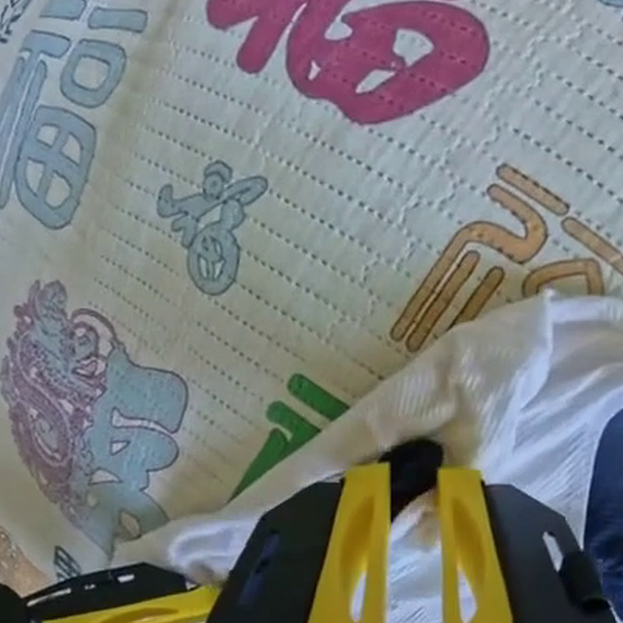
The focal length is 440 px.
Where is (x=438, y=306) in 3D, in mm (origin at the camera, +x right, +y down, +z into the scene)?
(45, -3, 158)

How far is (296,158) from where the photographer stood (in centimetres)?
17.9

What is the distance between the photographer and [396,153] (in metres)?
0.163

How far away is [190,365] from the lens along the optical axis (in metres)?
0.208

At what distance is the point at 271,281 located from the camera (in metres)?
0.186

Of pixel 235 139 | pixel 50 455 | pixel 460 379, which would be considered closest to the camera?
pixel 460 379

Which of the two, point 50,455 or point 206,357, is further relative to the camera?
point 50,455

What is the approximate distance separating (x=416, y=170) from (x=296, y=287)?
63 mm

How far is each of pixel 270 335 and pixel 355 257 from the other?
4.8 cm

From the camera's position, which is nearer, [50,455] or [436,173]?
[436,173]

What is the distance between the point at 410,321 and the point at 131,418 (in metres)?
0.159

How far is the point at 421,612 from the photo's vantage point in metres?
0.167

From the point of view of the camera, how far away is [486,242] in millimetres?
149

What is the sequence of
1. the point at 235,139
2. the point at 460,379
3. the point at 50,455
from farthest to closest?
the point at 50,455 → the point at 235,139 → the point at 460,379

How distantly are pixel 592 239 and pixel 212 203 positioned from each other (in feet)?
0.488

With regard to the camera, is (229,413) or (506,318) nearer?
(506,318)

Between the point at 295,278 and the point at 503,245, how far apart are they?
0.262 feet

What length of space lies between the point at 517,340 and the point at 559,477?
0.054 m

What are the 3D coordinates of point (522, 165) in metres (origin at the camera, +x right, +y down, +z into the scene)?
(0.068, -0.055, 0.144)

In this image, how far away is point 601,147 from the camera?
13.1 cm

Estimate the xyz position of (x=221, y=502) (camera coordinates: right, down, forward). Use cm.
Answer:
(-4.9, 9.3, 21.1)

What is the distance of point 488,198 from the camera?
0.149 metres

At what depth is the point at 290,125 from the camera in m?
0.179
